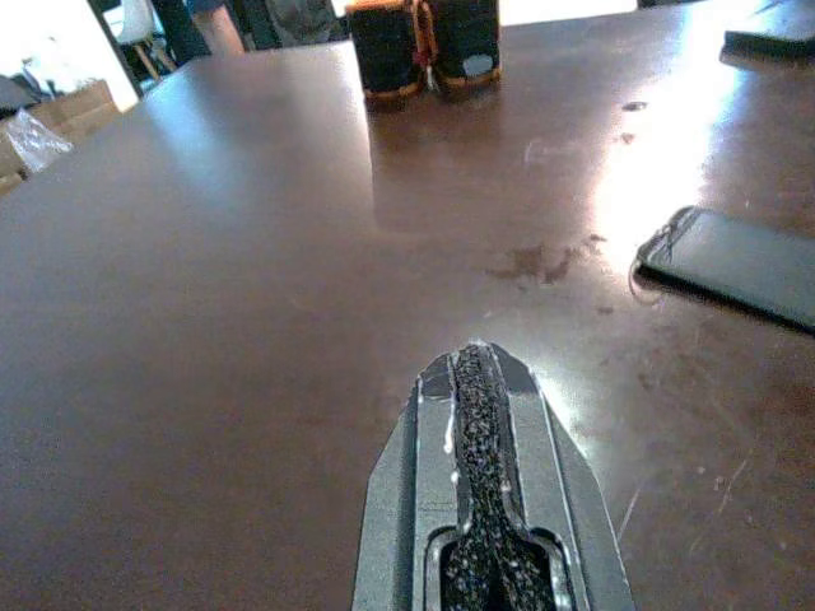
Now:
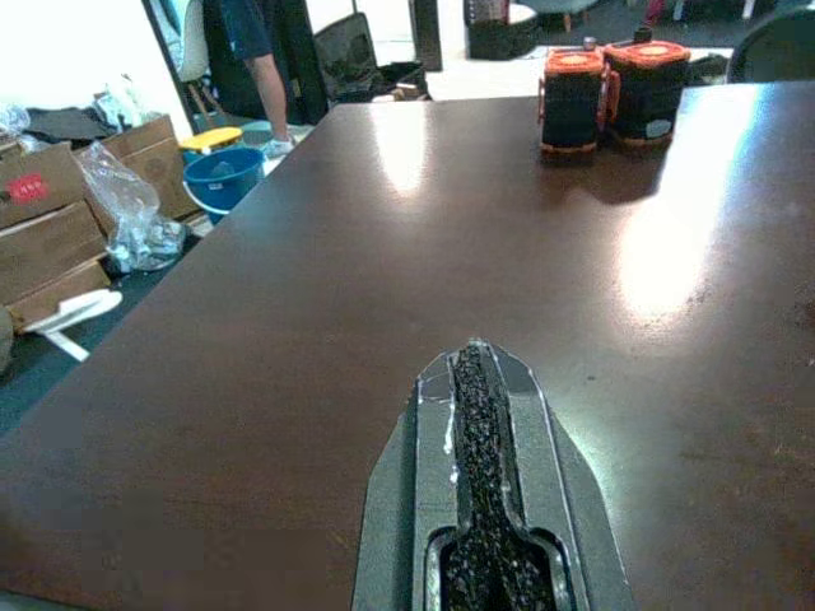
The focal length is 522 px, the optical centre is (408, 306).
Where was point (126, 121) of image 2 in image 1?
[57, 87]
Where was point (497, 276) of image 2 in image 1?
[245, 233]
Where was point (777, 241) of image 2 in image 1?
[536, 180]
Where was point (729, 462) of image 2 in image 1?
[345, 419]
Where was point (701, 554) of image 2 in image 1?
[261, 516]
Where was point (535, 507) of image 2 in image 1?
on the gripper
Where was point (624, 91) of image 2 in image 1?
[436, 25]
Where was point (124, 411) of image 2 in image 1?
out of view
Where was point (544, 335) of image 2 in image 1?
[251, 293]
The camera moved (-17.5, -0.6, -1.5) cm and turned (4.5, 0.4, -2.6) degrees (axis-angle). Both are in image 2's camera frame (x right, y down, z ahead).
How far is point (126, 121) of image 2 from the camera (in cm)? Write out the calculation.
In image 1: (57, 87)
Lens distortion: small
Without the rotation = (57, 87) rotated by (-4.5, -0.4, 2.6) degrees = (72, 118)
Parallax in x = 72 - 126 = -54 px
Pixels from centre = 72 - 408 = -336 px
Depth = (focal length * move right - pixels from centre * move ahead) / parallax = (522 * (-17.5) - (-336) * (-1.5)) / (-54) = (-9135 - 504) / (-54) = -9639 / (-54) = 178.5 cm
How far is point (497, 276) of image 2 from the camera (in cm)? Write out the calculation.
In image 1: (245, 233)
Lens distortion: small
Without the rotation = (245, 233) rotated by (-4.5, -0.4, 2.6) degrees = (245, 267)
Parallax in x = 245 - 497 = -252 px
Pixels from centre = 245 - 408 = -163 px
Depth = (focal length * move right - pixels from centre * move ahead) / parallax = (522 * (-17.5) - (-163) * (-1.5)) / (-252) = (-9135 - 244.5) / (-252) = -9379.5 / (-252) = 37.2 cm
